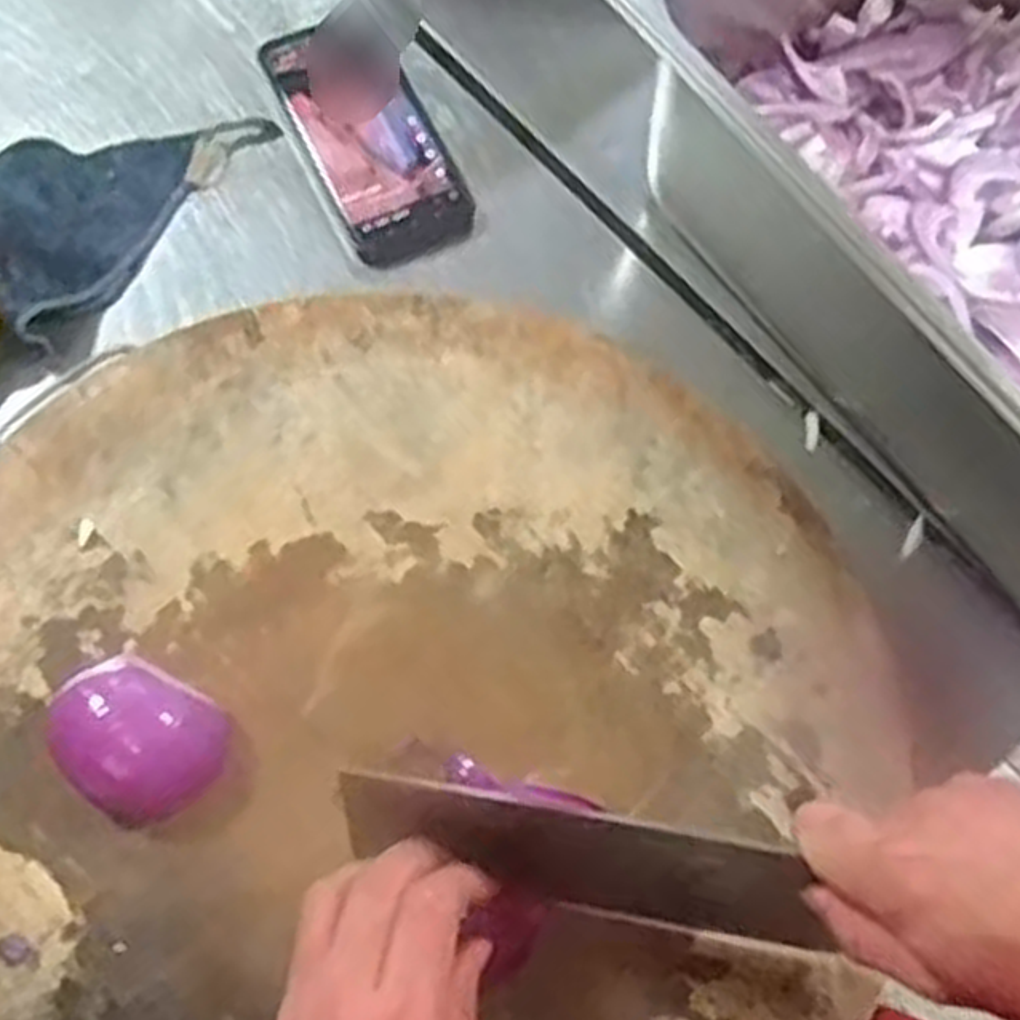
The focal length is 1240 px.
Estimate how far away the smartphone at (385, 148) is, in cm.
74.4
